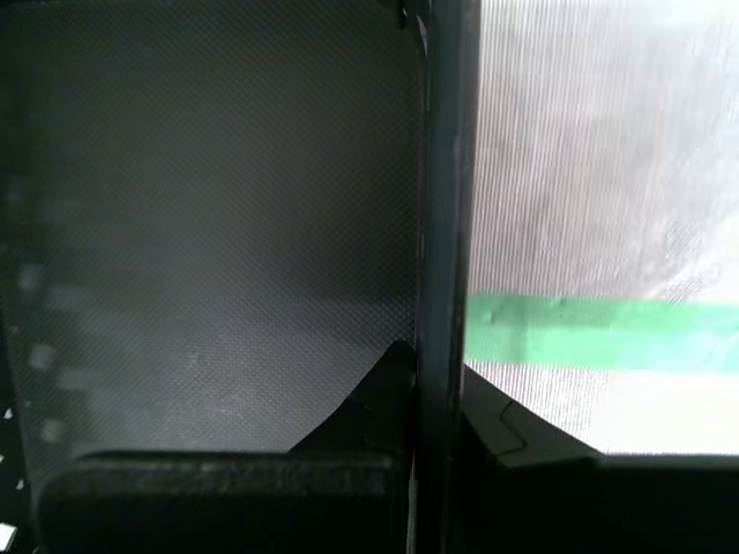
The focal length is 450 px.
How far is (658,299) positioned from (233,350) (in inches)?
4.48

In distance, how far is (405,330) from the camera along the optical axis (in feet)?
0.392

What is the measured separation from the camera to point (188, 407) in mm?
130

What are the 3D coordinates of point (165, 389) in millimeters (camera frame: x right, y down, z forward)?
(-62, 32, 130)

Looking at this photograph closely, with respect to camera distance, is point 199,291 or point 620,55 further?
point 199,291

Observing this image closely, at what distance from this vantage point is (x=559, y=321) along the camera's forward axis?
0.383 ft

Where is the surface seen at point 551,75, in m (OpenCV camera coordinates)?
(0.041, -0.048, 0.105)

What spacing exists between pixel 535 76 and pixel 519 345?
68 millimetres

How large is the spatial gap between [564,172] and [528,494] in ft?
0.278

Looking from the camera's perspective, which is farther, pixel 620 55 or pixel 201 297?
pixel 201 297

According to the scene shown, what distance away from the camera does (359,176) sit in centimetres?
11.3

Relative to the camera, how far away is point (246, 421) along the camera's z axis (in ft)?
0.424

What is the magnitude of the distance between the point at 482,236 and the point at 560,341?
0.035 meters

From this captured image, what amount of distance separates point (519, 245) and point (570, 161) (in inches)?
0.93

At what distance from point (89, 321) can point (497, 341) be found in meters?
0.116

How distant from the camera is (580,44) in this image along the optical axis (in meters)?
0.103

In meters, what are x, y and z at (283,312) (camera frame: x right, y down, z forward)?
(-0.026, 0.009, 0.122)

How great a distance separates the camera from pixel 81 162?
119mm

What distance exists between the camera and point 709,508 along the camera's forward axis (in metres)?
0.035

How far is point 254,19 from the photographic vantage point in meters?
0.107
